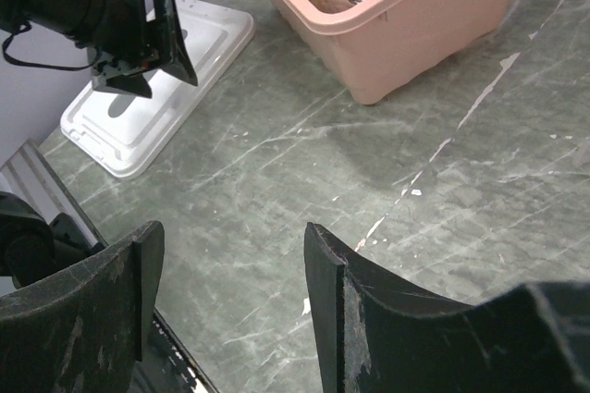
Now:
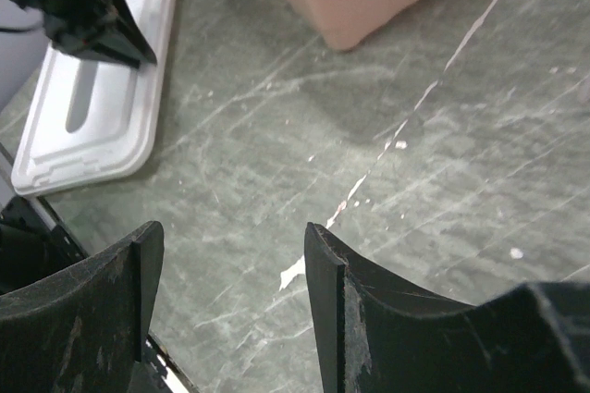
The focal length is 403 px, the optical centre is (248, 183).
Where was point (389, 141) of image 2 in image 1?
[406, 188]
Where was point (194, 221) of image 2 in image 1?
[226, 248]
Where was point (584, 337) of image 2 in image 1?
on the gripper
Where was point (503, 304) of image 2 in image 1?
on the gripper
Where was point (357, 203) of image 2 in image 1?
[375, 242]
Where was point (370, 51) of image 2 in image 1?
[391, 106]
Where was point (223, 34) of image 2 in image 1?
[259, 81]
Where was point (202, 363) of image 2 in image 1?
[229, 377]
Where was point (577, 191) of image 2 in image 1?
[570, 244]
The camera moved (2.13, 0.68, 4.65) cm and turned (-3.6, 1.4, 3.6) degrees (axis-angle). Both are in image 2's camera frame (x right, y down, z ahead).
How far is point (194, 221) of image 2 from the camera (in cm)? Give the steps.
Same point in image 1: (226, 248)
Lens distortion: small
With the camera's turn undone = (226, 248) rotated by (3.6, -1.4, -3.6) degrees = (220, 224)
Shift in x = 220 - 194 = 26 px
Pixels from centre = 220 - 248 = -28 px
Depth = (focal length * move right - pixels from centre * move ahead) / shift = (403 * 2.13 - (-28) * 4.65) / 26 = (858.39 - (-130.2)) / 26 = 988.59 / 26 = 38.0 cm
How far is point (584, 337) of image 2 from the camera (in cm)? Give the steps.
Same point in image 1: it moves with the camera, so can't triangulate
Depth by eye ~ 3.3 cm
